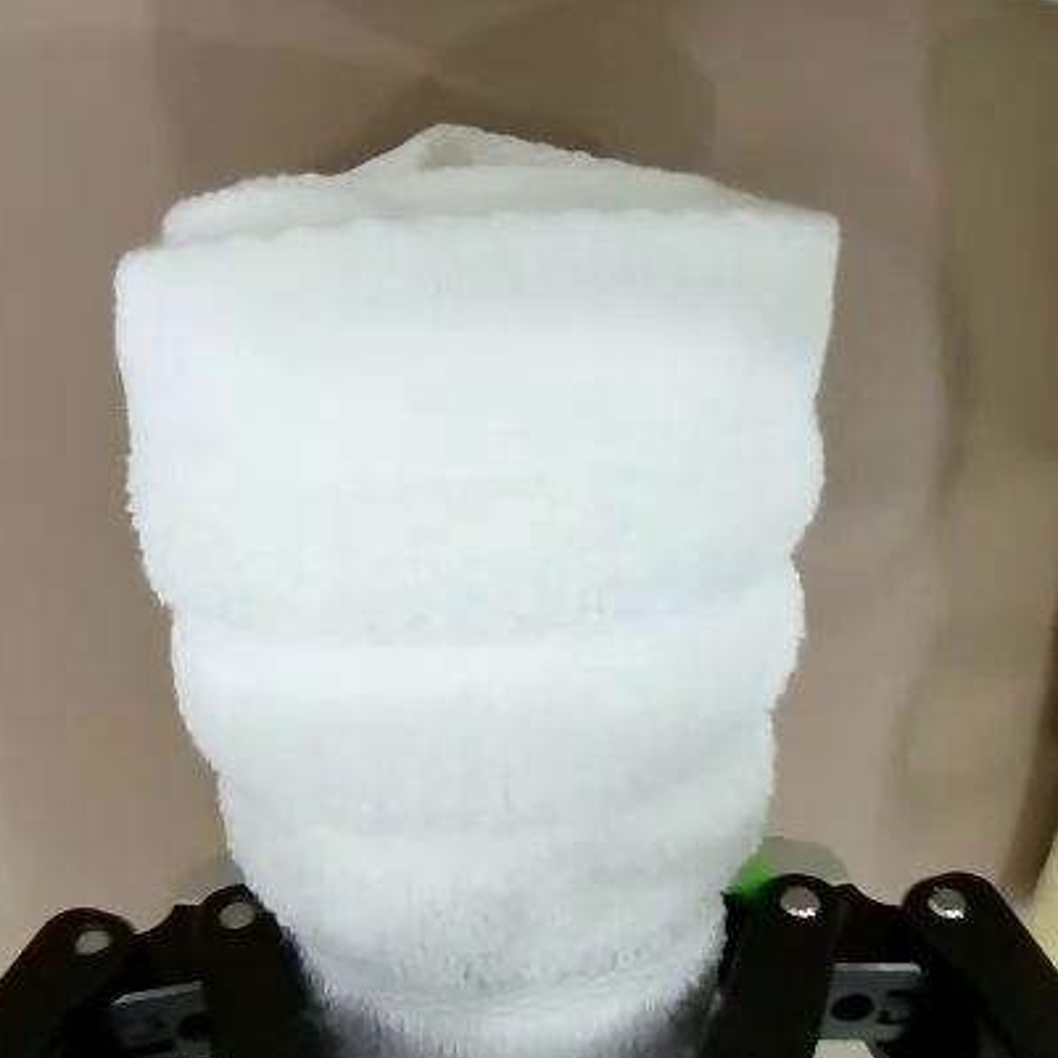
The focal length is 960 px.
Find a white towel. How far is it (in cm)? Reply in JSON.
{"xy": [476, 637], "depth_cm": 8.2}
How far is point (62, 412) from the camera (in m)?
0.140
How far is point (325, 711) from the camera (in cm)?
8.4
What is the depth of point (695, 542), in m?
0.085
